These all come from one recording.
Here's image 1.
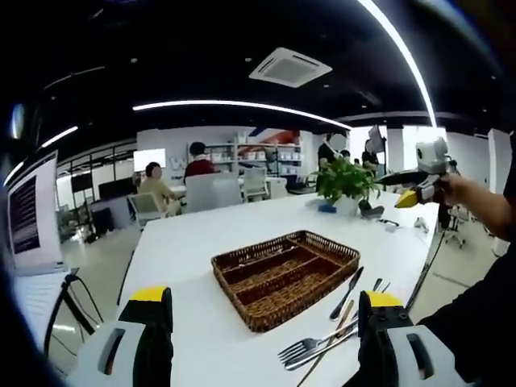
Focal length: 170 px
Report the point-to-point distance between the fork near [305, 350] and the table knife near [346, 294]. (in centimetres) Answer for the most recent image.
~19 centimeters.
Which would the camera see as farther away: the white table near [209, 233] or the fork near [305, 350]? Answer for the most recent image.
The white table.
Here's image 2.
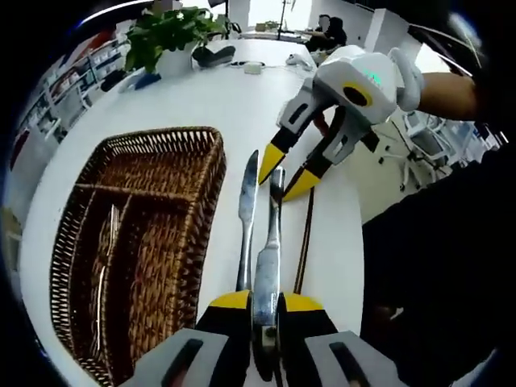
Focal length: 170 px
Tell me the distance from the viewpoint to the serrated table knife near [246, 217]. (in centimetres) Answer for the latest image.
~19 centimeters.
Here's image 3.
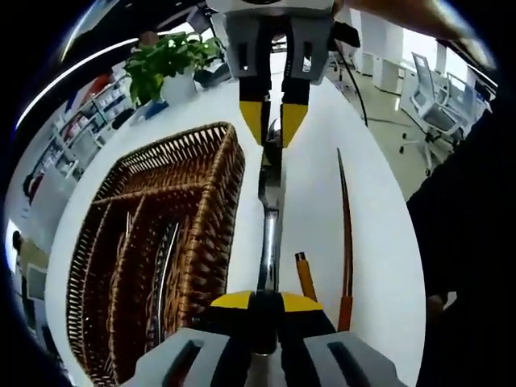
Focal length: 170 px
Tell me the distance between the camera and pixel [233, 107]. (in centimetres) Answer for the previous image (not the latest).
~29 centimeters.
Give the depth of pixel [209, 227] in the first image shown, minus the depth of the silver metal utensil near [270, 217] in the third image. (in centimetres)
67 centimeters.
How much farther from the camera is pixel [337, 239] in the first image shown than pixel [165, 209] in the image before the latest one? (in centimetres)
46 centimeters.
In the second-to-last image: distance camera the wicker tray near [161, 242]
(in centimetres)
~16 centimeters.
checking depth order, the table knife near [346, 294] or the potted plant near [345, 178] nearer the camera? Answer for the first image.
The table knife.
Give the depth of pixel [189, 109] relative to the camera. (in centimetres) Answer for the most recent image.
~39 centimeters.
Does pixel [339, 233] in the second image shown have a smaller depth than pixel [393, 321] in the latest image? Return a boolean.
False
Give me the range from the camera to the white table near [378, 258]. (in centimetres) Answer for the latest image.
~12 centimeters.
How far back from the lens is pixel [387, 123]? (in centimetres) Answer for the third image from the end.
~375 centimeters.
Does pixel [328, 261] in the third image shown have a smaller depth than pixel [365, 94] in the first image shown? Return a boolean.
True
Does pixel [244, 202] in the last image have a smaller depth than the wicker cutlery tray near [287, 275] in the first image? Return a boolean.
True
